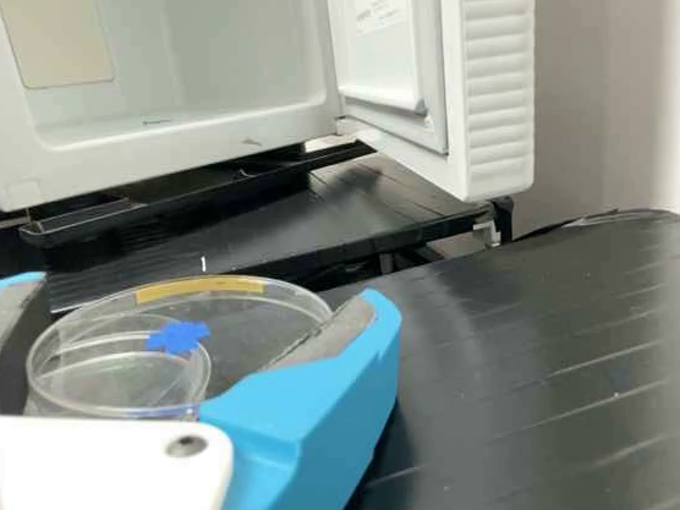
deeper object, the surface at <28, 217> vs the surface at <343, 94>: surface at <343, 94>
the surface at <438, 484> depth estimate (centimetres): 13
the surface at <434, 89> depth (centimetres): 26
